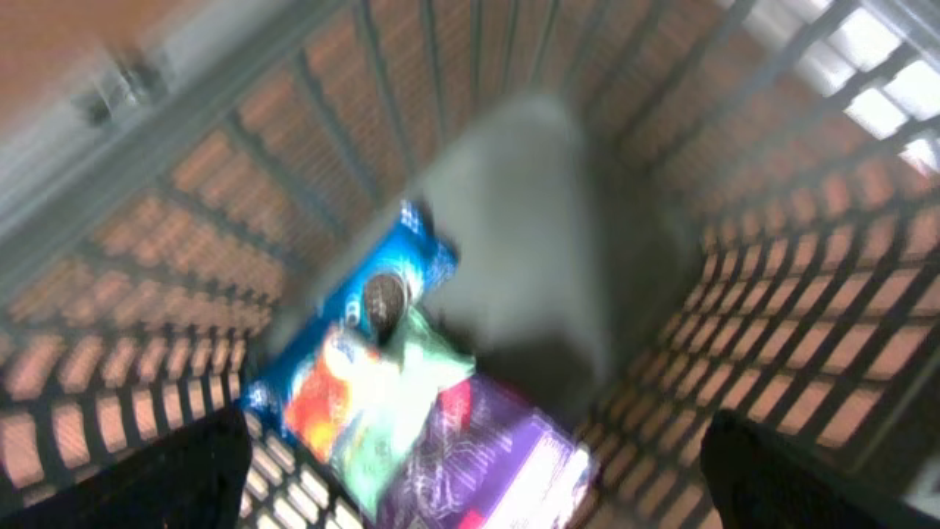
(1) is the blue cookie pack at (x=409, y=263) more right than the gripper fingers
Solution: No
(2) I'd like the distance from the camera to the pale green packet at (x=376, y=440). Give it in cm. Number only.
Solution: 33.3
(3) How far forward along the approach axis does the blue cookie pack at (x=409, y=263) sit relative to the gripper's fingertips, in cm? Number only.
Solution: 25.8
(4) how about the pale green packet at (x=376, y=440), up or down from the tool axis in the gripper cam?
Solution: down
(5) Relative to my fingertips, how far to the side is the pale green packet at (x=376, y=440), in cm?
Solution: left by 6.7
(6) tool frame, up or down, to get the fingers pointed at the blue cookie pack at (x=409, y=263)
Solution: down
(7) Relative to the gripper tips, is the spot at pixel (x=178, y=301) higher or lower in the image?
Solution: Higher
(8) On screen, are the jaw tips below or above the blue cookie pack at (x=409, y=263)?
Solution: Below
